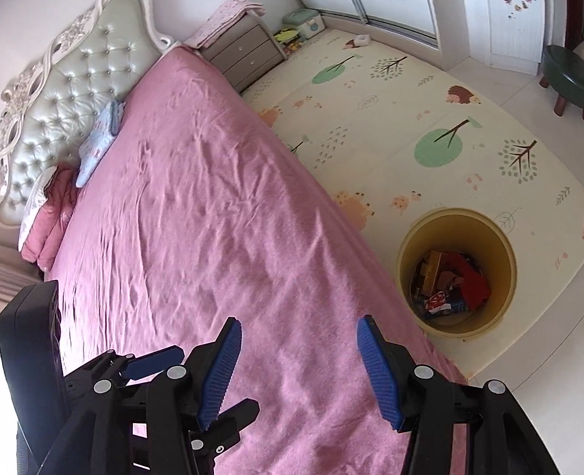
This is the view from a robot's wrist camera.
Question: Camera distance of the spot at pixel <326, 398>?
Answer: Around 27.4 centimetres.

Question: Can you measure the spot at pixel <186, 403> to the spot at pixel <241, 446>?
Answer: Around 34.5 centimetres.

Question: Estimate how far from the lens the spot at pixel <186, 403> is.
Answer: Around 6.6 centimetres.

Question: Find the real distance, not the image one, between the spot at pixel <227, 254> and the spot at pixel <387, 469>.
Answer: Around 39.2 centimetres.

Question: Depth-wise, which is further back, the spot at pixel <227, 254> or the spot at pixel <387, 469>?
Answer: The spot at pixel <227, 254>.

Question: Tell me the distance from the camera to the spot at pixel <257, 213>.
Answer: Around 42.5 centimetres.

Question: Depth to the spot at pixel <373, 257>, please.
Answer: Around 46.2 centimetres.

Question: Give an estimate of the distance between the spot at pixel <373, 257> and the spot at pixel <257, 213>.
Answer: Around 22.1 centimetres.

